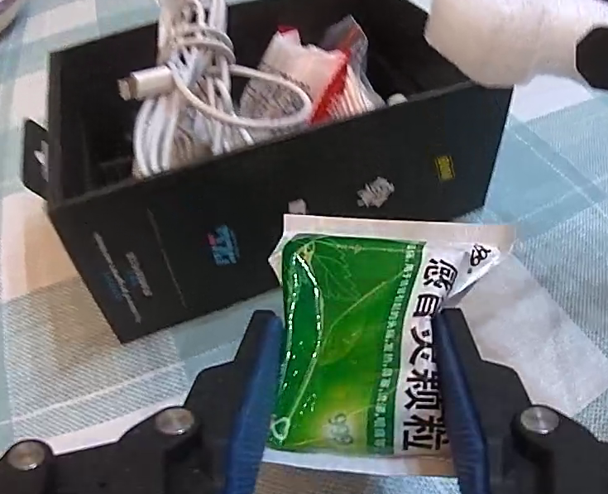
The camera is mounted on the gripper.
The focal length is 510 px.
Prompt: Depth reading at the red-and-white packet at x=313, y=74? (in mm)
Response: 202mm

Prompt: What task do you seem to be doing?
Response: Picking up a sachet, perhaps to put it in the box.

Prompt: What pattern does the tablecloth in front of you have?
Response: A checked pattern.

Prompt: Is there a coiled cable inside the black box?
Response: Yes, a white one.

